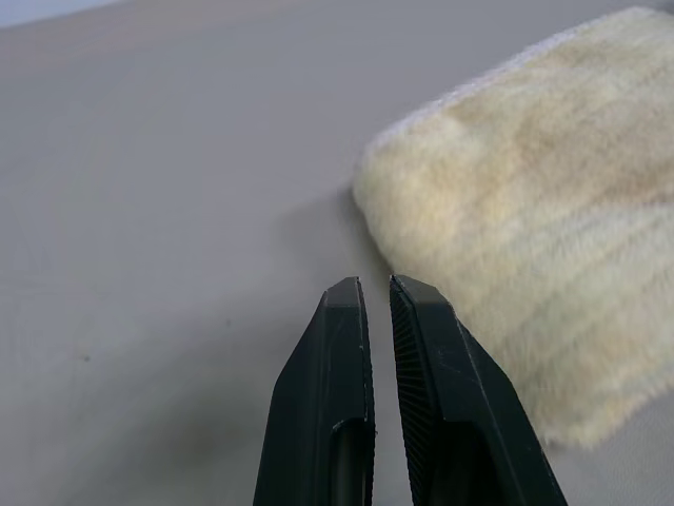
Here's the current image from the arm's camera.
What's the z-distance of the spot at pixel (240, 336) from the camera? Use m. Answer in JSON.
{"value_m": 0.149}
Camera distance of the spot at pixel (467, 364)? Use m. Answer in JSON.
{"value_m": 0.067}
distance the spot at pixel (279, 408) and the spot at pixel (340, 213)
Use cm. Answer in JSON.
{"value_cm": 13.6}
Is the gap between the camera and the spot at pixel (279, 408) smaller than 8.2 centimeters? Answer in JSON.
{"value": true}
